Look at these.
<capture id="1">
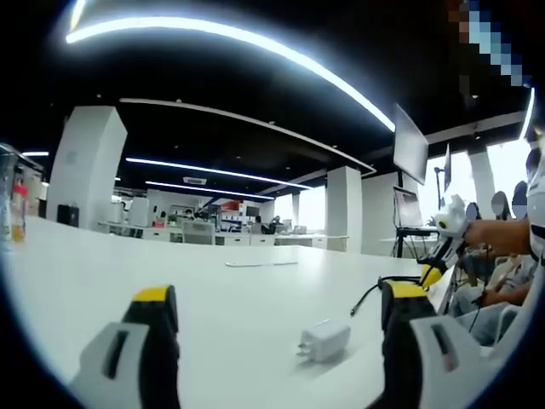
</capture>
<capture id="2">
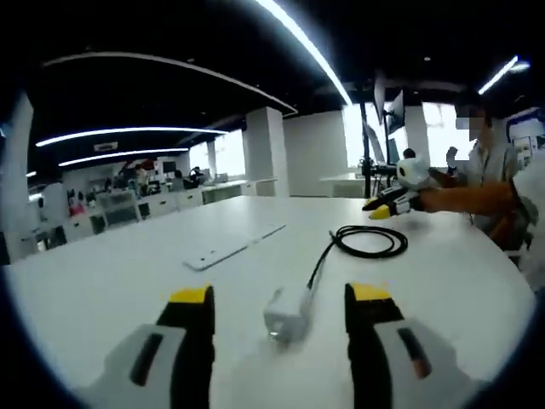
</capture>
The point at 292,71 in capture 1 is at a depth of 2.0 meters.
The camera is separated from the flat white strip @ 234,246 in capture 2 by 0.4 meters.
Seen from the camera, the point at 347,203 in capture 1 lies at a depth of 4.6 meters.
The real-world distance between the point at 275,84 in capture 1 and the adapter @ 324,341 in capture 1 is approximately 2.9 meters.
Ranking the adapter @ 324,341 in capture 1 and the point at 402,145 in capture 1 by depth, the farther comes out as the point at 402,145 in capture 1.
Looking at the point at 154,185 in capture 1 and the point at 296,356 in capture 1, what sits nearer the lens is the point at 296,356 in capture 1.
